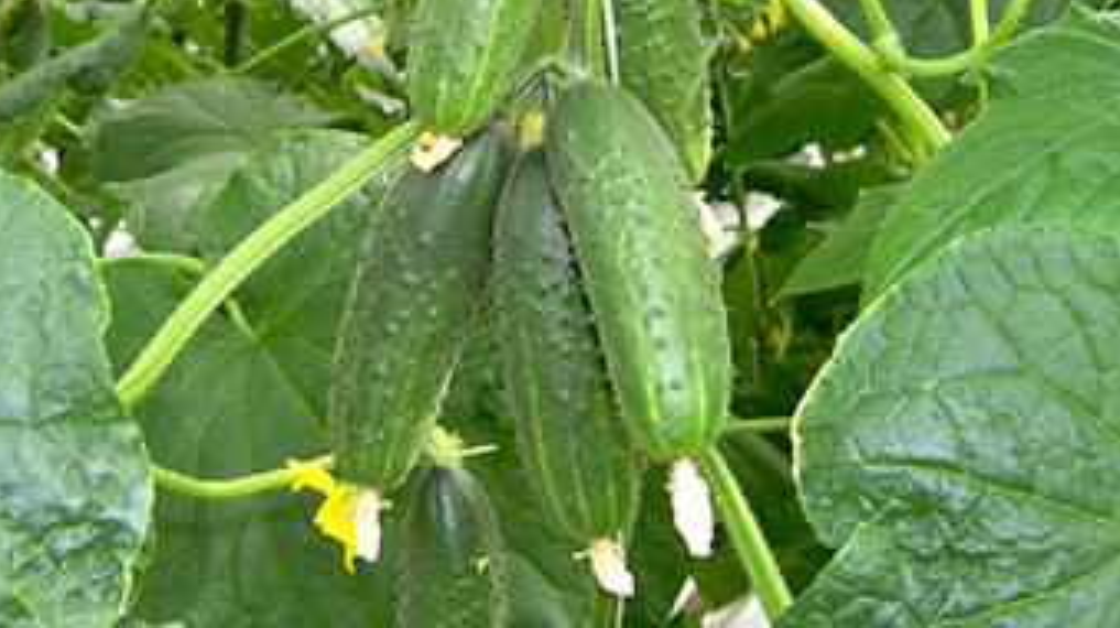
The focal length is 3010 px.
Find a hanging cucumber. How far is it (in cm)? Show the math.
Position in the image: (560, 378)
Endpoints: (513, 166), (609, 589)
Size in pixels = √((609 - 513)² + (589 - 166)²) = 434 px
Actual size ≈ 10.1 cm
Depth = focal length · actual size / size in pixels = 3010 · 10.1 / 434 = 70.0 cm
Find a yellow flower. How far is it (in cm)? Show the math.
Position in the image: (332, 504)
Endpoints: (292, 457), (355, 556)
Size in pixels = √((355 - 292)² + (556 - 457)²) = 117 px
Actual size ≈ 2.9 cm
Depth = focal length · actual size / size in pixels = 3010 · 2.9 / 117 = 74.6 cm
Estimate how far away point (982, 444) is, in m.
0.71
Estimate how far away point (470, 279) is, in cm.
73.3
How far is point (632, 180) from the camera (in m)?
0.68
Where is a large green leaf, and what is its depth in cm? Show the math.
Position in the image: (186, 150)
Endpoints: (113, 196), (282, 94)
Size in pixels = √((282 - 113)² + (196 - 94)²) = 197 px
Actual size ≈ 8.7 cm
Depth = focal length · actual size / size in pixels = 3010 · 8.7 / 197 = 132.9 cm
